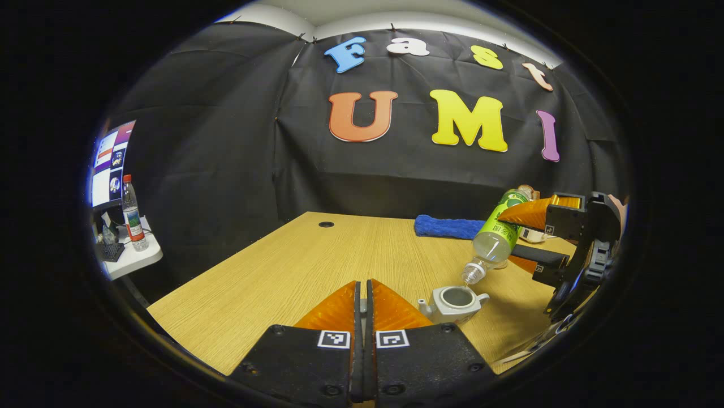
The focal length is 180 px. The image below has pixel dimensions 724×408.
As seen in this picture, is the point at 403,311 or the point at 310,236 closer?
the point at 403,311

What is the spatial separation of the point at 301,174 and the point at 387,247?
545 millimetres

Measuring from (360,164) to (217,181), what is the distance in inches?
22.87

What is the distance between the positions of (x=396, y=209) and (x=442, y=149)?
1.055ft

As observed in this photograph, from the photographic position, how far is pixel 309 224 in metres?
0.61

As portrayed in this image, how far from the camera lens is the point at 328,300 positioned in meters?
0.11

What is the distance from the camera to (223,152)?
0.52 metres

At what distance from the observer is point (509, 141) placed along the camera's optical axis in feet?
1.63

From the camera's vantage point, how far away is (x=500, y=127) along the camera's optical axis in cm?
49.8

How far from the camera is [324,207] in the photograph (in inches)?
30.72

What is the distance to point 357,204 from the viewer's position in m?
0.73

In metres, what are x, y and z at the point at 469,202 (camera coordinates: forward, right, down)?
(0.616, 0.418, -0.027)

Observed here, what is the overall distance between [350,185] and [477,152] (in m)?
0.53

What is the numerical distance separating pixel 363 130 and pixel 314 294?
670 millimetres

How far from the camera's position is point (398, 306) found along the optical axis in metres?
0.10

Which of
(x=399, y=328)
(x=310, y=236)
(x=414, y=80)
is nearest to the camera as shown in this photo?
(x=399, y=328)

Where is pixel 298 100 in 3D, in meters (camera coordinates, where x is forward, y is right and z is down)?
(0.669, -0.299, -0.580)

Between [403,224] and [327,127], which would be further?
[327,127]

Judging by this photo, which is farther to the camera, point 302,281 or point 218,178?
point 218,178

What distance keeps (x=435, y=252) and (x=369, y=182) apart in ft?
1.33

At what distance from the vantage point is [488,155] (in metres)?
0.55

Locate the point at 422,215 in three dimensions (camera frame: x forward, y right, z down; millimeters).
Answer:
(673, 232, 28)

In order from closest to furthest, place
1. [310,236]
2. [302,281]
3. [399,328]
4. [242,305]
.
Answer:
[399,328]
[242,305]
[302,281]
[310,236]
